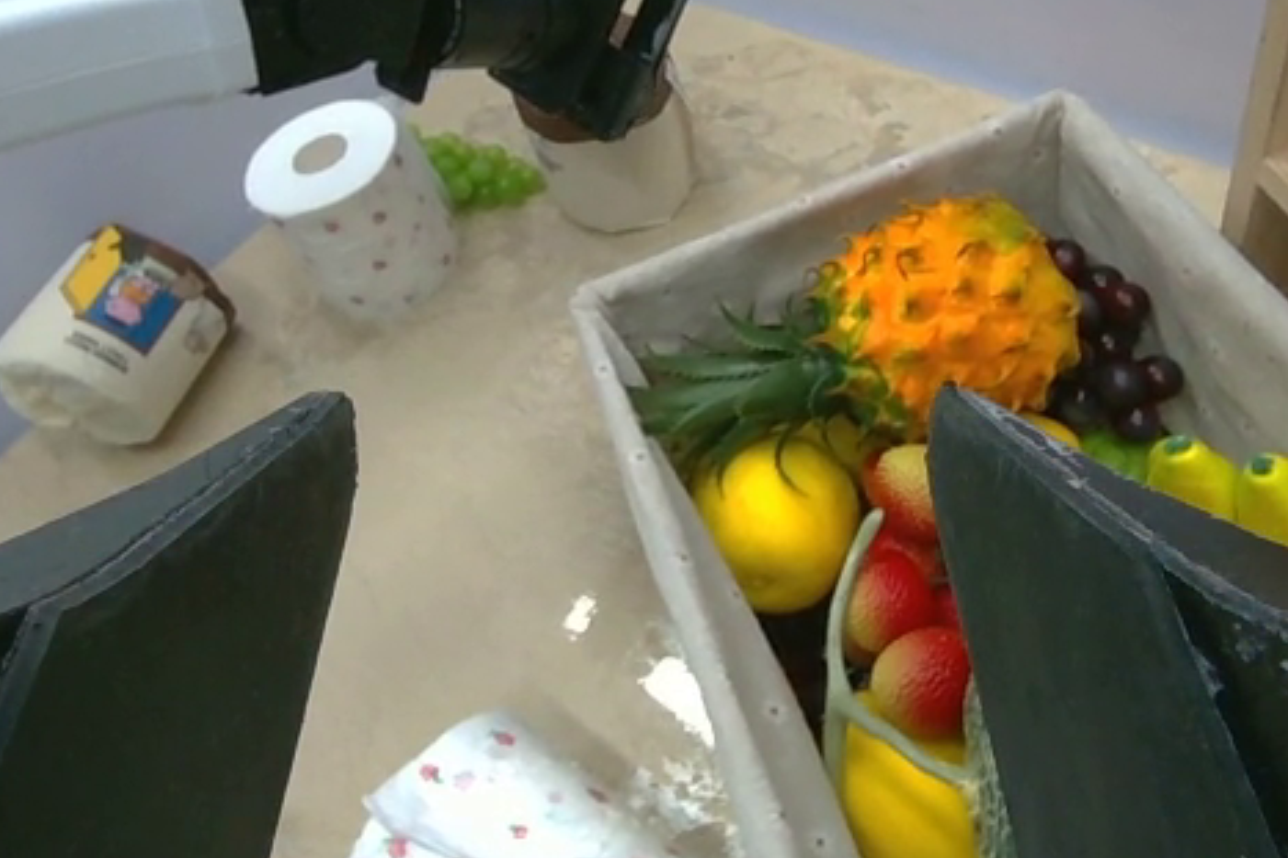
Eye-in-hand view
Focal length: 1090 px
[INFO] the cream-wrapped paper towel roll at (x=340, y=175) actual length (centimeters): 15.0
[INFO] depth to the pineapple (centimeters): 42.0
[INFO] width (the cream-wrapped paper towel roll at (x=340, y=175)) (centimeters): 10.6
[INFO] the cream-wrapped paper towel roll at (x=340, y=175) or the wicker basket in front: wicker basket
